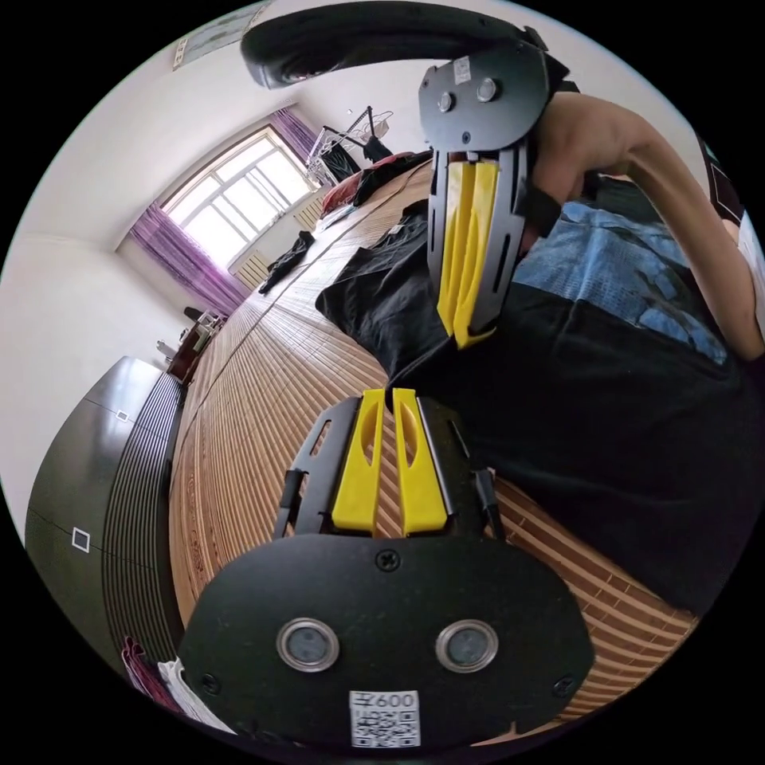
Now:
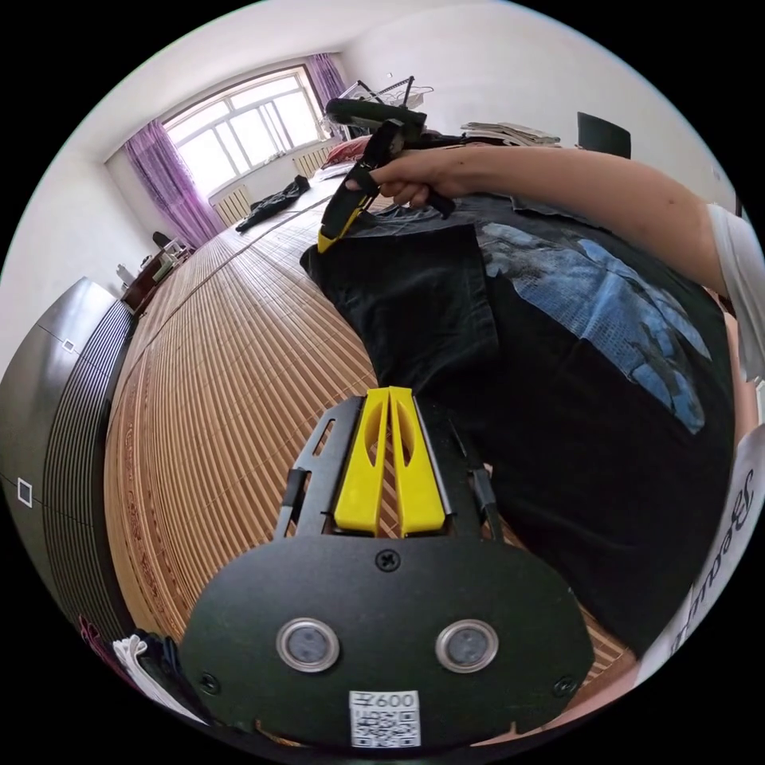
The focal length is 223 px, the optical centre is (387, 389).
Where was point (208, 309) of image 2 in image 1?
[247, 365]
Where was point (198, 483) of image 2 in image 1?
[253, 510]
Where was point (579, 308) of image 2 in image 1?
[570, 274]
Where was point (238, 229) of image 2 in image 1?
[261, 291]
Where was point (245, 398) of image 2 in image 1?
[287, 431]
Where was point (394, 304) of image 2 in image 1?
[395, 322]
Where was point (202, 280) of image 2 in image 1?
[239, 342]
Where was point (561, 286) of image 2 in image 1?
[547, 259]
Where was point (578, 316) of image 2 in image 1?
[570, 281]
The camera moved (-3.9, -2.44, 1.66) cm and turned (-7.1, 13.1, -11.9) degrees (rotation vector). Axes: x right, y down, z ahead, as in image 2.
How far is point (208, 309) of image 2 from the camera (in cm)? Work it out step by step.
Match in image 1: (247, 365)
Lens distortion: too large to triangulate
Depth ≈ 41.7 cm
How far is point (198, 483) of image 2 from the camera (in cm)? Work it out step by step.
Match in image 1: (253, 510)
Lens distortion: too large to triangulate
Depth ≈ 21.0 cm
